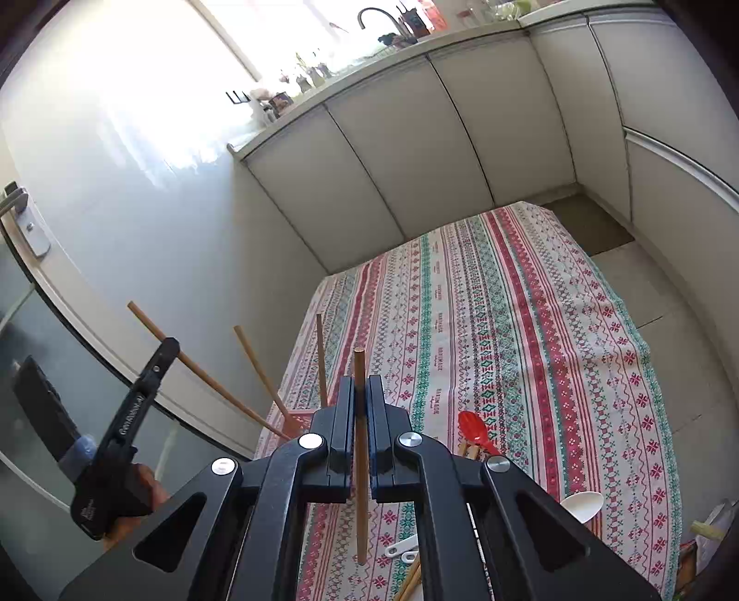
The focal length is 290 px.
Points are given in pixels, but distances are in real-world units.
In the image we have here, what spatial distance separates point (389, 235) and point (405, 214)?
0.117 metres

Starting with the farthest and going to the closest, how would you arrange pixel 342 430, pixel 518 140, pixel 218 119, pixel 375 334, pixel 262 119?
pixel 262 119, pixel 218 119, pixel 518 140, pixel 375 334, pixel 342 430

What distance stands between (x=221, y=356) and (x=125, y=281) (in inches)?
12.72

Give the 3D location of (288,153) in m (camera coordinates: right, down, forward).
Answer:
(-0.275, -0.599, 0.926)

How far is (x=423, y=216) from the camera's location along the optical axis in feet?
3.467

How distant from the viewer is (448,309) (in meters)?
0.450

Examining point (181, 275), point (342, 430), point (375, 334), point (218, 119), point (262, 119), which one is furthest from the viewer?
point (262, 119)

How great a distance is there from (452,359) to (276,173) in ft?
3.208

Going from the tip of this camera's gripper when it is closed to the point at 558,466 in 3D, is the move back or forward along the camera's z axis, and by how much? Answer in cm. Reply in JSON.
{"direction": "forward", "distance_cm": 7.7}

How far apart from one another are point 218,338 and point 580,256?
83.0cm

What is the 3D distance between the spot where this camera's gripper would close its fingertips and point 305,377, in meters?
0.413

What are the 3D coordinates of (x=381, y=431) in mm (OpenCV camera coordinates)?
(6, 37, 82)

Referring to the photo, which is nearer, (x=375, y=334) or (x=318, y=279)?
(x=375, y=334)

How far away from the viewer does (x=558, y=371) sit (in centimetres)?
27.3

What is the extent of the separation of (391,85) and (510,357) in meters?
0.902

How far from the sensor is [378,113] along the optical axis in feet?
2.606

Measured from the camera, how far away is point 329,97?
764 mm

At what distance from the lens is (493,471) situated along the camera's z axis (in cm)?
6.1

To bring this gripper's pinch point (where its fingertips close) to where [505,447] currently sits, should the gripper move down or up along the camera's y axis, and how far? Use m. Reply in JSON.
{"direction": "down", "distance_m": 0.111}

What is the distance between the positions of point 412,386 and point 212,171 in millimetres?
931

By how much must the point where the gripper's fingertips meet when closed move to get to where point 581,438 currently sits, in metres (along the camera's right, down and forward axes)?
(0.231, 0.096, 0.080)

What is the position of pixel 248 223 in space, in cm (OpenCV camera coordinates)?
(-40.0, -31.7, 91.7)

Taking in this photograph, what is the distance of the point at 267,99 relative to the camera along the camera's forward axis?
1164 millimetres

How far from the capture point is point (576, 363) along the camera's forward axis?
26.0 cm

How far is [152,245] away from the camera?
0.558 meters

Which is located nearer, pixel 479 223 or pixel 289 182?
pixel 479 223

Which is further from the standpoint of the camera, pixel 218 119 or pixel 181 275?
pixel 218 119
